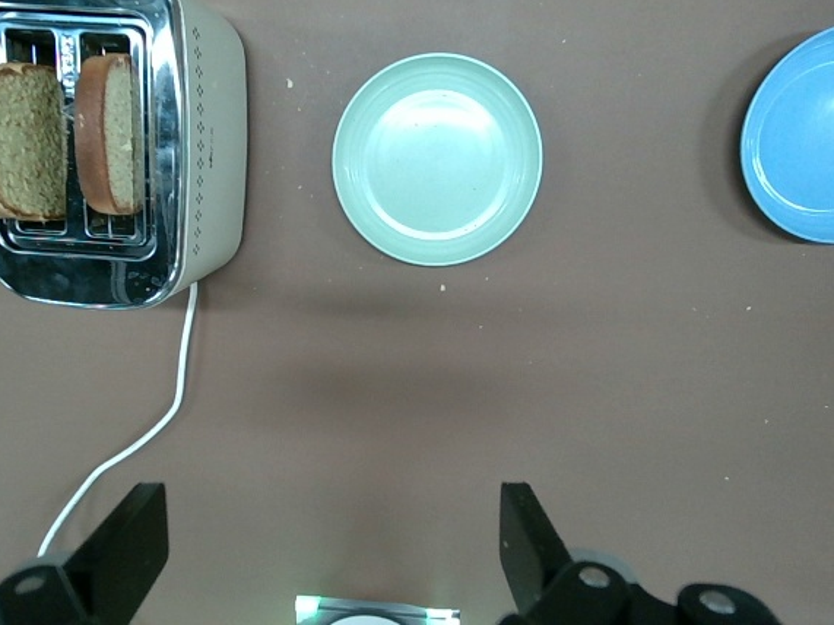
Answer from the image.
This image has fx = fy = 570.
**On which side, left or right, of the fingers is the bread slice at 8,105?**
Left.

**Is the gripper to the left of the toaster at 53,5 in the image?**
No.

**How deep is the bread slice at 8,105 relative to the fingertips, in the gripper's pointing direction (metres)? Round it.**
0.21 metres.

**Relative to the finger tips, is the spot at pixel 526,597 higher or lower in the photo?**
Lower.

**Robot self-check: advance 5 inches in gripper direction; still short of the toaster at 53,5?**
Yes.

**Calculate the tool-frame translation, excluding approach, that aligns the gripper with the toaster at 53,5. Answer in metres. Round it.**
Left: 0.20 metres / up: 0.23 metres.

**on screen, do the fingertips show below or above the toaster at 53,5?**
Below.

